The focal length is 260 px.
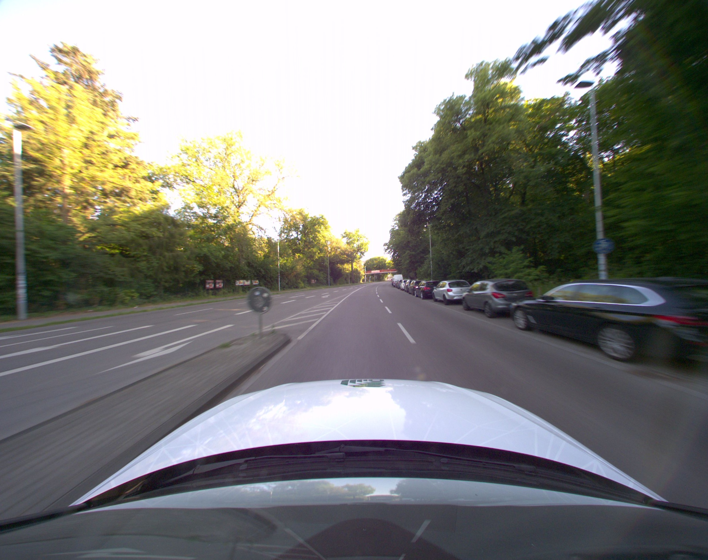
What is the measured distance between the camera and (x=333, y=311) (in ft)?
44.9

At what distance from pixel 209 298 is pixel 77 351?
67.5 ft

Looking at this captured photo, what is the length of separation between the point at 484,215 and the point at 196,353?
2455 centimetres

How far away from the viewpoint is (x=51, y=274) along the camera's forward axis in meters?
13.4

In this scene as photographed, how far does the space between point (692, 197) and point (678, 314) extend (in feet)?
15.5

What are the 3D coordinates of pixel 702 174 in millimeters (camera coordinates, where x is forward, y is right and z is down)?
(6526, 8455, -2513)

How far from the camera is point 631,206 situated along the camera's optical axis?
870cm

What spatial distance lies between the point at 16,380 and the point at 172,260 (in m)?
18.2

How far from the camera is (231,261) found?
1109 inches

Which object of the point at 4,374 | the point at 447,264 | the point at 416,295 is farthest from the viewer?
the point at 447,264

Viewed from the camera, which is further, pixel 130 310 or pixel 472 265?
pixel 472 265

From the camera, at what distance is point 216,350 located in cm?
586

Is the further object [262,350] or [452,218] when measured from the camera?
[452,218]

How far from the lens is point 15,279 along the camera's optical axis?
12.1m

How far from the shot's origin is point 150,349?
20.8 ft

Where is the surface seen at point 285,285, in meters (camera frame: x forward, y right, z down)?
(45.22, -12.47, 1.20)

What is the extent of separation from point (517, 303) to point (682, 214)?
538 centimetres

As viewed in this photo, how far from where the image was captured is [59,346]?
7.06 m

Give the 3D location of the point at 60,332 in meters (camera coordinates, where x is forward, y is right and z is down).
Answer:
(9.17, -10.34, 1.86)

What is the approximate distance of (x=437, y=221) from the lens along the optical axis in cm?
2151

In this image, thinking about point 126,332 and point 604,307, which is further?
point 126,332

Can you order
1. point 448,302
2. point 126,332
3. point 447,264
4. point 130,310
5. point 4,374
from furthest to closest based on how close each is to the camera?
point 447,264 → point 130,310 → point 448,302 → point 126,332 → point 4,374

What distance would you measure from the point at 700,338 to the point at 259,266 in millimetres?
36356
